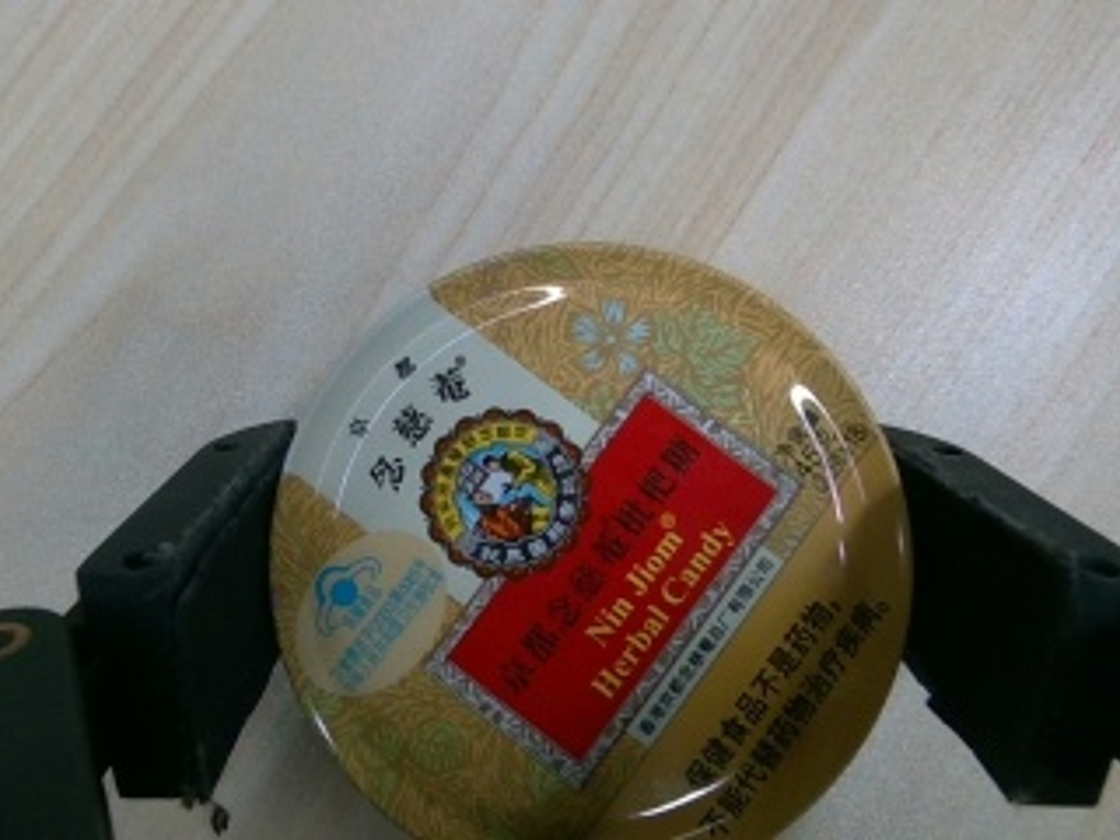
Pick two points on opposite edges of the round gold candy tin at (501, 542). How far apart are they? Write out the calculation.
Physical size ≈ 6.1 cm
Edges: (274, 542), (904, 542)
Size in pixels = 904 − 274 = 630 px
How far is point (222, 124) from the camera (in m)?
0.112
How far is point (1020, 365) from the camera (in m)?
0.106
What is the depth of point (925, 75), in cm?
11.0
